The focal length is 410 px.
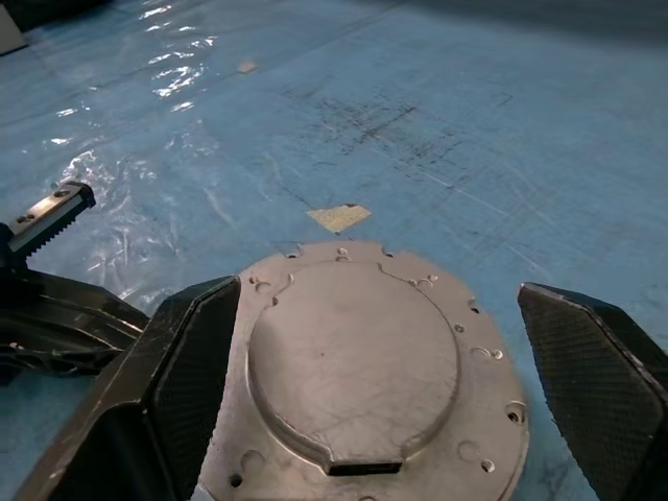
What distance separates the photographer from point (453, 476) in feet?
0.282

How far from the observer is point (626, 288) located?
6.56 inches

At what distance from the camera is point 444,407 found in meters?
0.089

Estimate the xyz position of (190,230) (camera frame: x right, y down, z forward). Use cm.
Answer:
(-8.0, -1.4, 24.0)

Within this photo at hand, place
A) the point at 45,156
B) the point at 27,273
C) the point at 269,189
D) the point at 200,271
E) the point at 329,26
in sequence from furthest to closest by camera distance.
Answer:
the point at 329,26
the point at 45,156
the point at 269,189
the point at 200,271
the point at 27,273

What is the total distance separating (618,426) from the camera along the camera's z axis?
66 mm

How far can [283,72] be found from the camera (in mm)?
375

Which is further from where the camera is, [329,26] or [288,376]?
[329,26]

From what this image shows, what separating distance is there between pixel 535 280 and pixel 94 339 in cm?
17.4

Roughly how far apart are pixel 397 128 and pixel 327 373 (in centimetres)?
22.0

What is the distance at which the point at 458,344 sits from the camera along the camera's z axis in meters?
0.111

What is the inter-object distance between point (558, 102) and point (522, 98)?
2.3 cm

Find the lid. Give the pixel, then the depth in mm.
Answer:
(360, 402), 89 mm

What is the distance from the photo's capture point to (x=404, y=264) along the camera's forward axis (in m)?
0.129

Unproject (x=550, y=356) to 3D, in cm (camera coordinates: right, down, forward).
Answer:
(4.6, 2.1, 8.6)

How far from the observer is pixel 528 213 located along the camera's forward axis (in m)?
0.204

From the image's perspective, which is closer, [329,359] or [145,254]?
[329,359]
